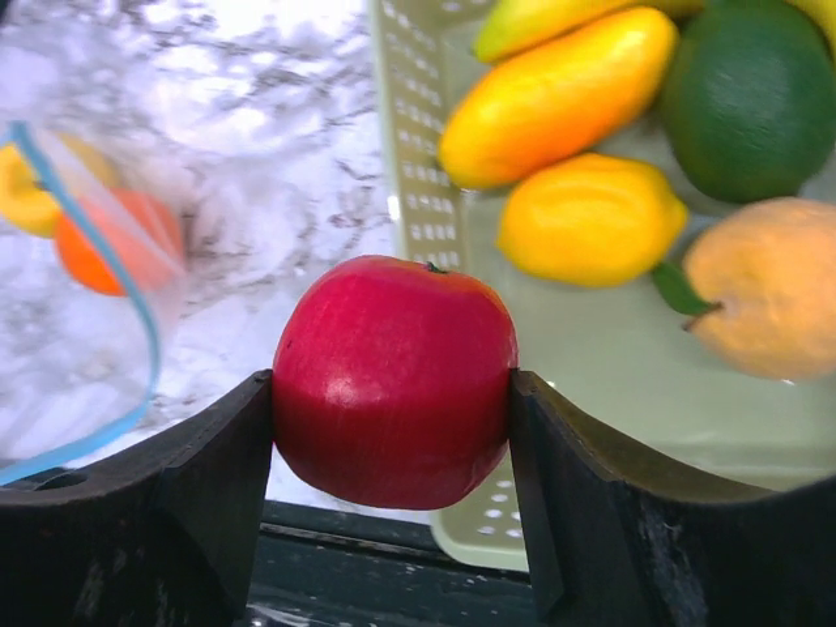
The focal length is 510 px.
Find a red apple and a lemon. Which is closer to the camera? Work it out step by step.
Red apple: at (391, 379), depth ≈ 11.9 cm
Lemon: at (588, 216), depth ≈ 22.6 cm
Compare the depths: 11.9 < 22.6
Closer to the camera: red apple
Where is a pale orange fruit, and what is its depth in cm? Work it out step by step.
Pixel: (771, 288)
Endpoints: (759, 204), (759, 375)
Size in pixels = 375 − 204 = 171 px
True size ≈ 7.0 cm
Depth = focal length × true size ÷ size in pixels = 510 × 7.0 ÷ 171 = 20.9 cm
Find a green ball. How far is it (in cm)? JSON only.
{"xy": [751, 92], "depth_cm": 19.4}
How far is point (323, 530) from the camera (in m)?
0.39
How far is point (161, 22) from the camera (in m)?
0.37
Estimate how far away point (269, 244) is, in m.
0.36
